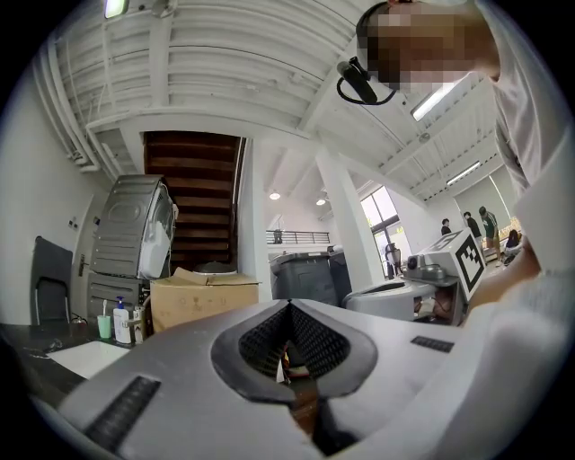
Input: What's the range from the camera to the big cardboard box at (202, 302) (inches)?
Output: 20.0 in, roughly.
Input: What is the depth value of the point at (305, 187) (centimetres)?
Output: Roughly 335.0 cm from the viewpoint.
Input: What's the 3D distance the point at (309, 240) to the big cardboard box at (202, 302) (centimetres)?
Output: Looks like 408.1 cm.
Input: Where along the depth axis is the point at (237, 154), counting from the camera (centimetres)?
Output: Its depth is about 166.2 cm.
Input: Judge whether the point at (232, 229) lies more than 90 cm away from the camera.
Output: yes
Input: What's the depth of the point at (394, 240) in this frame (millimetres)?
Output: The depth is 4914 mm.
